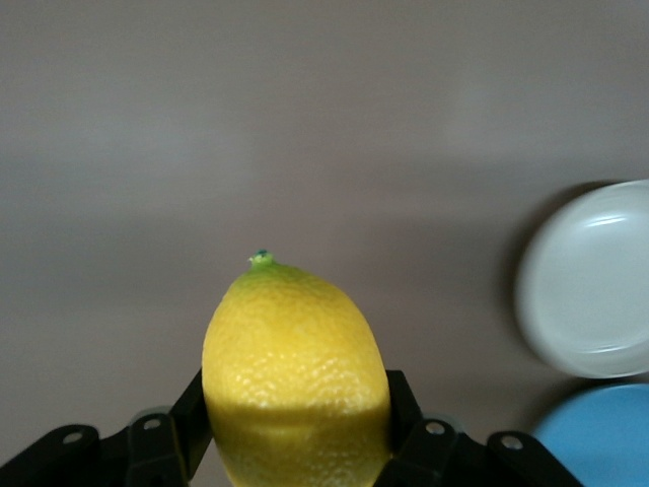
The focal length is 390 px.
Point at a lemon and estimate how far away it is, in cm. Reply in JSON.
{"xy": [296, 390], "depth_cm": 12.0}
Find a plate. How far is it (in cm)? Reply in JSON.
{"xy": [582, 283], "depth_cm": 38.6}
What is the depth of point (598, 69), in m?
0.356
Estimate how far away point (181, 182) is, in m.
0.365
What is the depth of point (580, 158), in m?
0.372
